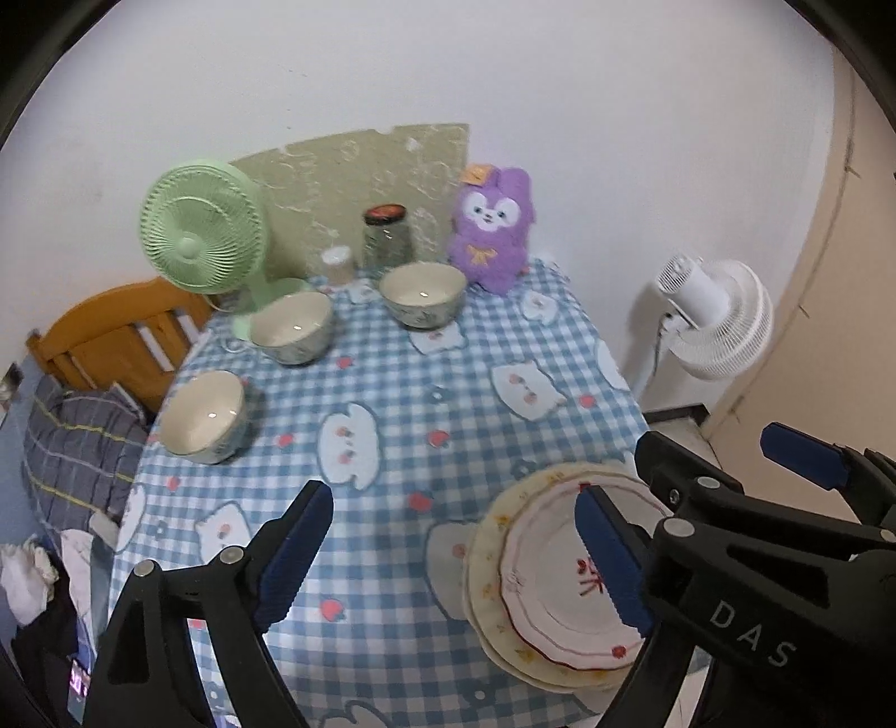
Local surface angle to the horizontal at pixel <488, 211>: 53 degrees
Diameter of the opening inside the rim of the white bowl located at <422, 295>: 11.3 centimeters
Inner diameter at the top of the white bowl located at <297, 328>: 11.4 centimeters
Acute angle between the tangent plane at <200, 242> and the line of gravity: 4 degrees
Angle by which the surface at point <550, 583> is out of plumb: 87 degrees
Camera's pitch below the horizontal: 44 degrees
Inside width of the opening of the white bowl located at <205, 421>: 11.4 centimeters
